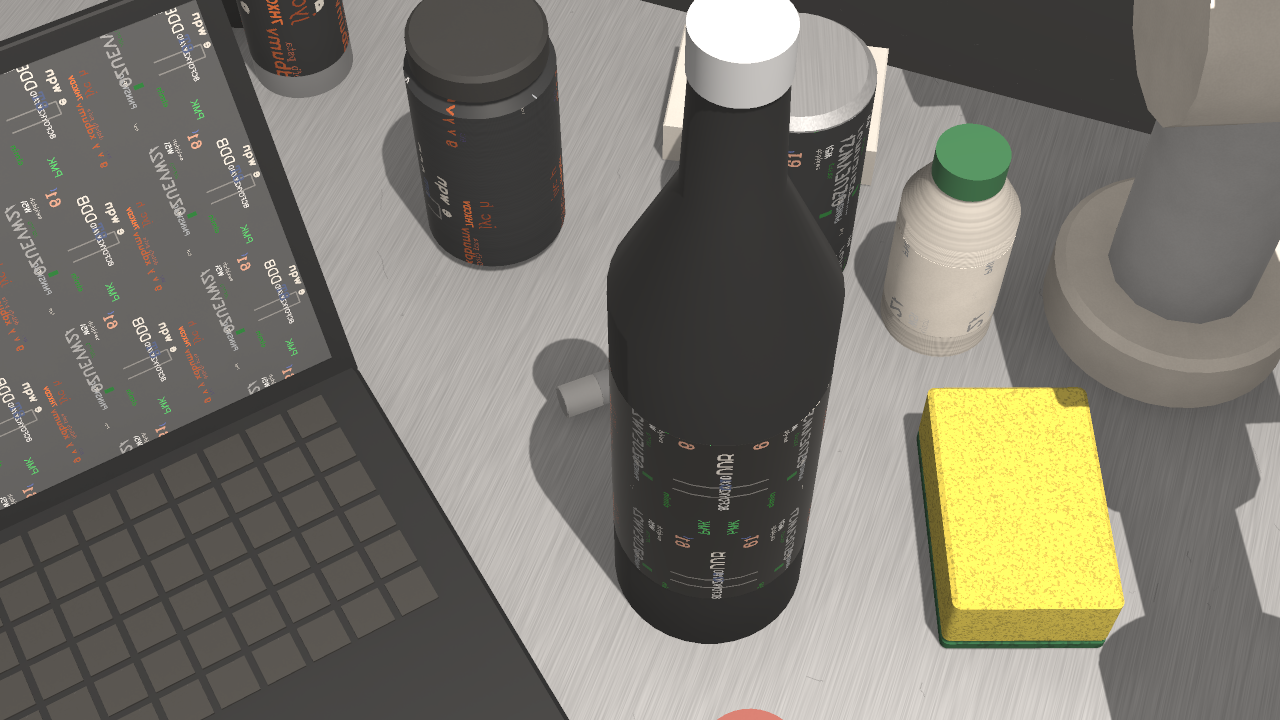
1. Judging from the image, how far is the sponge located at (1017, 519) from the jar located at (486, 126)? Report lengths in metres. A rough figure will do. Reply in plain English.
The jar located at (486, 126) lies at a distance from the sponge located at (1017, 519) of about 0.26 metres.
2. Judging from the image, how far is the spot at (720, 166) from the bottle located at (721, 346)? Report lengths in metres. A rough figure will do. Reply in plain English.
The bottle located at (721, 346) lies at a distance from the spot at (720, 166) of about 0.06 metres.
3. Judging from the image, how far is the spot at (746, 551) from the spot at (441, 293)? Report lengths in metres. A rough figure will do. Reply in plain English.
The spot at (441, 293) lies at a distance from the spot at (746, 551) of about 0.23 metres.
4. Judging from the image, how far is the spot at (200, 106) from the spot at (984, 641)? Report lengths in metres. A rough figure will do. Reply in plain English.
The spot at (984, 641) lies at a distance from the spot at (200, 106) of about 0.37 metres.
